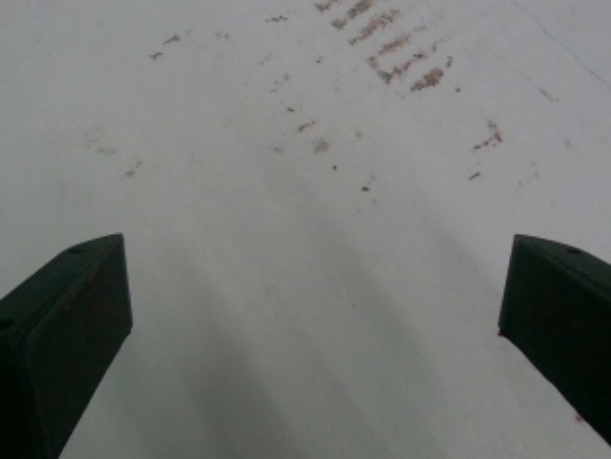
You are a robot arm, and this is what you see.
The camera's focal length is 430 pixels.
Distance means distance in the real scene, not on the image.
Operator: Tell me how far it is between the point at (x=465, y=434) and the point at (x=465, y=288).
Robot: 44 millimeters
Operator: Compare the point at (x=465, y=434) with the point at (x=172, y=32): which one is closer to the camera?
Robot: the point at (x=465, y=434)
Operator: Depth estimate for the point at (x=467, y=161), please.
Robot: 161 millimeters
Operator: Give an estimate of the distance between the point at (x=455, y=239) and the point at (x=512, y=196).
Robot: 29 millimeters
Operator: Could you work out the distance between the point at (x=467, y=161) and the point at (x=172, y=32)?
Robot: 127 millimeters
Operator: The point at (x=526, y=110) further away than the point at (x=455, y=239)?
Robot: yes
